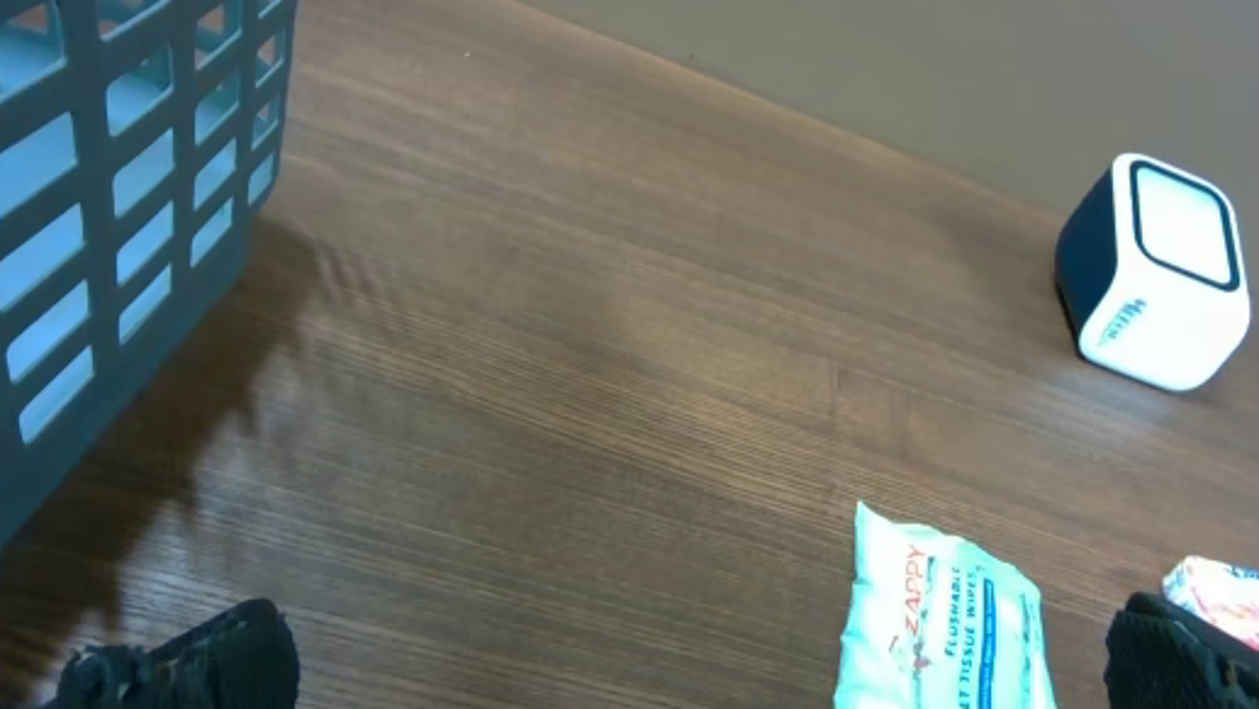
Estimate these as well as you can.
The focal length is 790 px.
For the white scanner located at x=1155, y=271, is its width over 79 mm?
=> yes
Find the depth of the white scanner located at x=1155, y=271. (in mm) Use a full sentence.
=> Along the camera's viewing axis, the white scanner located at x=1155, y=271 is 441 mm out.
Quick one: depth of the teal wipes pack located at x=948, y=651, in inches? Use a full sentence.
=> Measured from the camera, the teal wipes pack located at x=948, y=651 is 10.0 in away.
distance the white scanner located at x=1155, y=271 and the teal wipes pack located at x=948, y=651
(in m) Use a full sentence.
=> The white scanner located at x=1155, y=271 and the teal wipes pack located at x=948, y=651 are 0.292 m apart.
